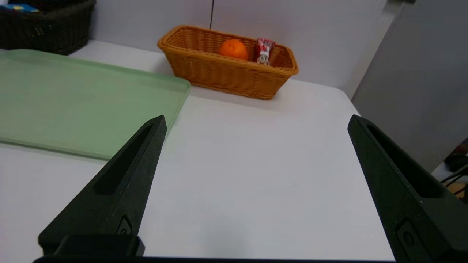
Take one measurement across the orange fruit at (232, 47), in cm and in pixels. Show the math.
True size ≈ 5.9 cm
Opposite edges: (221, 45), (246, 50)
Size in the image = √((246 − 221)² + (50 − 45)²) = 25 px
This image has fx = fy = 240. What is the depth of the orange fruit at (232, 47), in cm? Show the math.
Distance = focal length × true size / size in the image = 240 × 5.9 / 25 = 56.6 cm
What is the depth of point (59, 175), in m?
0.282
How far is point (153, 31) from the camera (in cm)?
62.1
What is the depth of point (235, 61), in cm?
45.2
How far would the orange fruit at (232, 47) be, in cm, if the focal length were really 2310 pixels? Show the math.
Distance = focal length × true size / size in the image = 2310 × 5.9 / 25 = 545.2 cm
